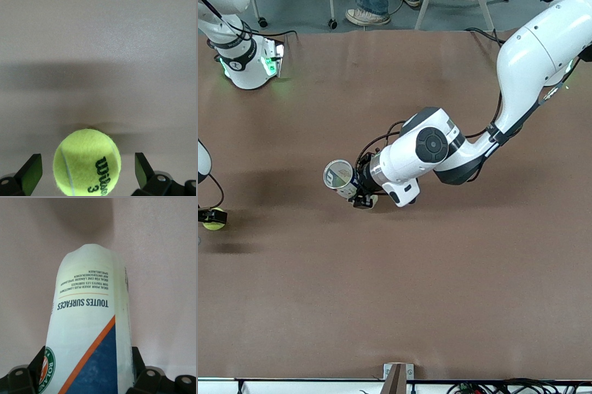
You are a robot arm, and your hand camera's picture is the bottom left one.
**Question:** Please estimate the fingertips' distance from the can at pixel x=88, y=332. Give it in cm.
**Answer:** 5.6

